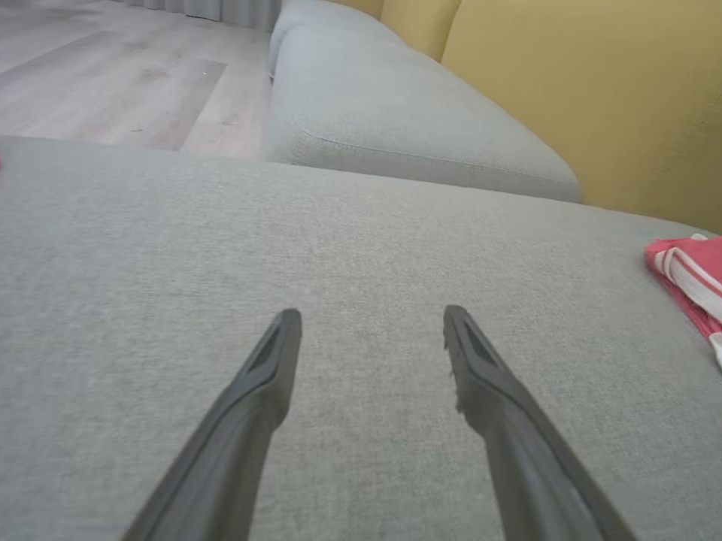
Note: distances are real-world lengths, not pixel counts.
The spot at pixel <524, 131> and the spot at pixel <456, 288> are 66.0 cm apart.
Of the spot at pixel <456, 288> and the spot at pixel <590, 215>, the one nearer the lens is the spot at pixel <456, 288>.
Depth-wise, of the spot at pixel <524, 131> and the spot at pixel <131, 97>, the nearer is the spot at pixel <524, 131>.
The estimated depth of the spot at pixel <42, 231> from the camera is 20.6 cm.
